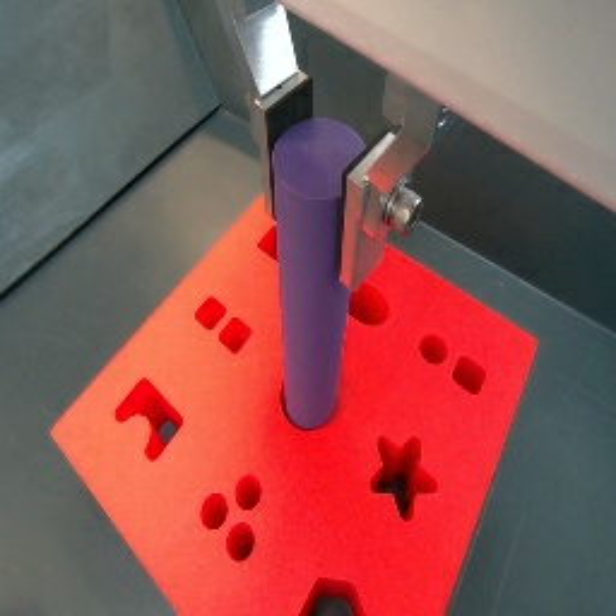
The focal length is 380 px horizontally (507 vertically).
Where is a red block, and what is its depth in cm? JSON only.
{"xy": [184, 439], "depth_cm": 22.7}
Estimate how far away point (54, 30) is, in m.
0.374
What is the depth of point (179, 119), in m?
0.440
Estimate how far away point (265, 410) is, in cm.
23.4
